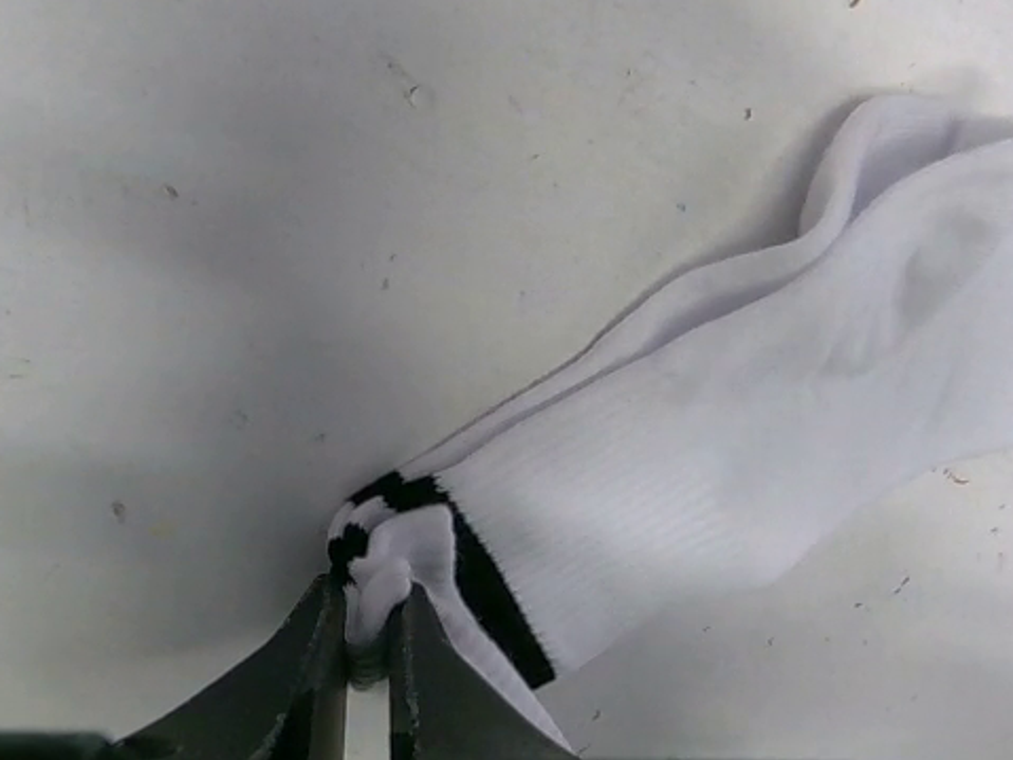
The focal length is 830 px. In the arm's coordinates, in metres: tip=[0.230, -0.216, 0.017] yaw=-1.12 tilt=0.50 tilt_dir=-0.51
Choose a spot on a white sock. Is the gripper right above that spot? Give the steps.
White sock: at (802, 375)
Going straight down, the gripper lands at: (360, 574)
Gap right in the image ≈ 0.096 m
Gap up in the image ≈ 0.024 m
Image right, in the arm's axes = (cos(yaw), sin(yaw)) = (cos(-1.12), sin(-1.12)) = (0.436, -0.900)
Image up, in the arm's axes = (-sin(yaw), cos(yaw)) = (0.900, 0.436)
Move = gap right · image right + gap up · image up = 0.096 · (0.436, -0.900) + 0.024 · (0.900, 0.436) = (0.063, -0.076) m
New position = tip + move = (0.230, -0.216) + (0.063, -0.076) = (0.293, -0.292) m
Length of the move = √(0.063² + (-0.076)²) = 0.099 m
Lined up (within 0.02 m)? 0.099 ≥ 0.02, so no
